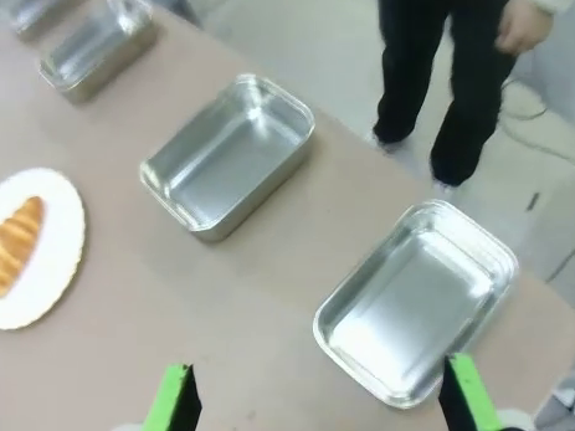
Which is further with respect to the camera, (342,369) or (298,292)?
(298,292)

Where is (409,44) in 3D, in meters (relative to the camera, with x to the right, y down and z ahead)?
(0.297, -0.427, 1.026)

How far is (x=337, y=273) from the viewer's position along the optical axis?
46.9 cm

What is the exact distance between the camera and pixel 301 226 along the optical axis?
498 mm

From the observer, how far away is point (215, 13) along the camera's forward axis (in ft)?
6.67

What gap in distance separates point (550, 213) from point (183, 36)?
1.34 meters

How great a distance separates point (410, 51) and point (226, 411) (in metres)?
0.96

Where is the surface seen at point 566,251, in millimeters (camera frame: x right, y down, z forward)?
(955, 109, 1322)

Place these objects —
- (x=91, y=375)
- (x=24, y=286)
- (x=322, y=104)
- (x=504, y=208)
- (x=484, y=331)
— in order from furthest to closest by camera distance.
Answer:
(x=322, y=104) → (x=504, y=208) → (x=24, y=286) → (x=91, y=375) → (x=484, y=331)

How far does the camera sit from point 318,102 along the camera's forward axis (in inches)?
67.63

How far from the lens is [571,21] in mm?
1777

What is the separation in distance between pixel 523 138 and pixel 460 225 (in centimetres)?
135.1

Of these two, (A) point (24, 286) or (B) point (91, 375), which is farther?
(A) point (24, 286)

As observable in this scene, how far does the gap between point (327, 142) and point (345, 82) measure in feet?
4.27

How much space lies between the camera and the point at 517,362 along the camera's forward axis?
406 millimetres

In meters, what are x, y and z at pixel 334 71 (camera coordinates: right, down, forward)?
(0.192, -0.596, 1.779)

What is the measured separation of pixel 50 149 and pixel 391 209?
0.49m

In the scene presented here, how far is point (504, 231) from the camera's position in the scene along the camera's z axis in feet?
4.54

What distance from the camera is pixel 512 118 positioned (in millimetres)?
1566

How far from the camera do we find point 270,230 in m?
0.50

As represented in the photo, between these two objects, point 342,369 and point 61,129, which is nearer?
point 342,369

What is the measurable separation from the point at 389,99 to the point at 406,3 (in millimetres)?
456

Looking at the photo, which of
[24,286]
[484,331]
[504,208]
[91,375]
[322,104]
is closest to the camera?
[484,331]
